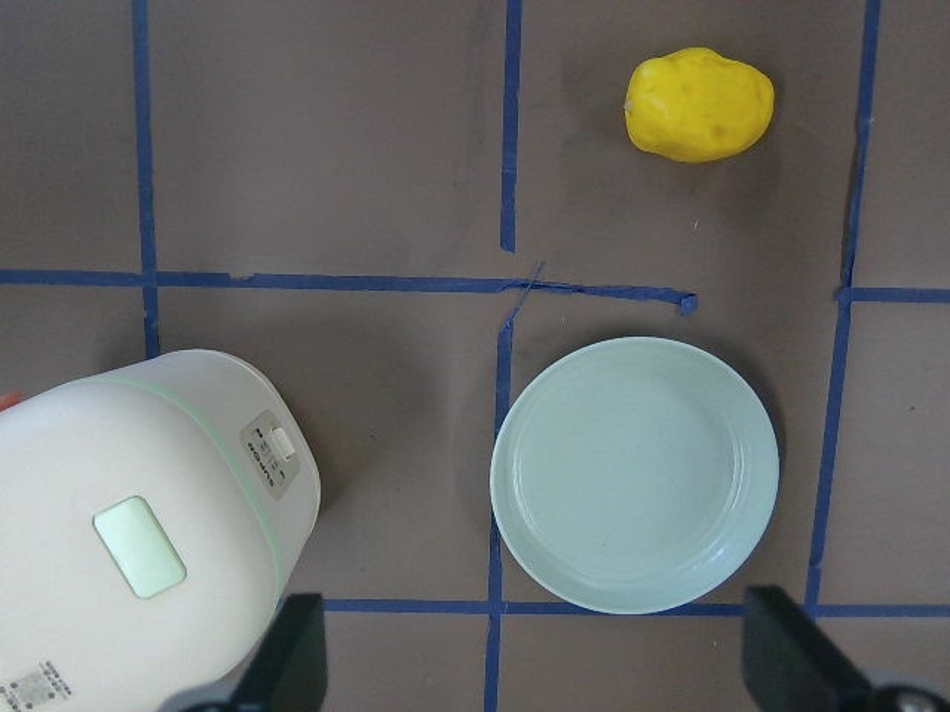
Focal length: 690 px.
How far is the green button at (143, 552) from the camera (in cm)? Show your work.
True size ≈ 4.4 cm
Endpoints: (116, 506), (165, 589)
Size in pixels = √((165 - 116)² + (589 - 506)²) = 96 px
Depth = focal length · true size / size in pixels = 690 · 4.4 / 96 = 31.6 cm
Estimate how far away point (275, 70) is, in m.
0.451
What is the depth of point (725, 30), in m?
0.452
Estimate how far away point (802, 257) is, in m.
0.477
